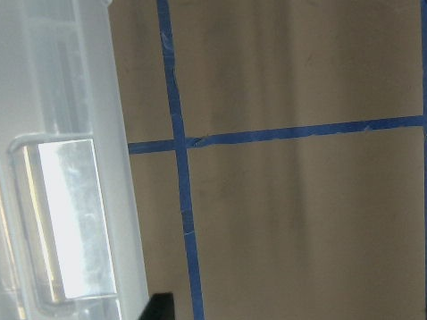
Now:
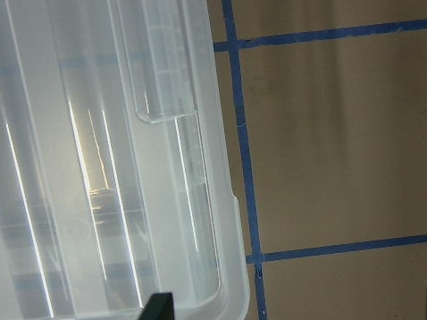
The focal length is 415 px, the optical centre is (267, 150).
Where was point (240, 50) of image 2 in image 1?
[189, 149]
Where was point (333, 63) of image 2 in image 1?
[295, 164]
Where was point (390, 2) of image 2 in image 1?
[358, 99]
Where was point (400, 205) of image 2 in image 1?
[367, 315]
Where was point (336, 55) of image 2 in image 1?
[298, 156]
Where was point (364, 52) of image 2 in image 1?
[328, 152]
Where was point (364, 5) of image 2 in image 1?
[328, 102]
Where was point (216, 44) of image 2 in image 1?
[161, 142]
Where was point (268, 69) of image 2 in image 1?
[221, 170]
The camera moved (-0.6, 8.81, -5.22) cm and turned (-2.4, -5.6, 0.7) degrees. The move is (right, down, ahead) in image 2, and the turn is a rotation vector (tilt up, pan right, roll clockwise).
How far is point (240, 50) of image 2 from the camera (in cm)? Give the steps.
Same point in image 1: (189, 149)
Lens distortion: small
Corrected for the turn = (189, 149) rotated by (2.4, 5.6, -0.7) degrees = (230, 132)
Disparity in y = 132 - 50 = 82 px
Pixels from centre = 132 - 150 = -18 px
Depth = (focal length × move down - pixels from centre × move ahead) / disparity = (415 × 8.81 - (-18) × (-5.22)) / 82 = (3656.15 - 93.96) / 82 = 3562.19 / 82 = 43.4 cm
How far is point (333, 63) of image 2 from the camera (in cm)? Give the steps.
Same point in image 1: (295, 164)
Lens distortion: small
Corrected for the turn = (295, 164) rotated by (2.4, 5.6, -0.7) degrees = (336, 146)
Disparity in y = 146 - 63 = 83 px
Pixels from centre = 146 - 150 = -4 px
Depth = (focal length × move down - pixels from centre × move ahead) / disparity = (415 × 8.81 - (-4) × (-5.22)) / 83 = (3656.15 - 20.88) / 83 = 3635.27 / 83 = 43.8 cm
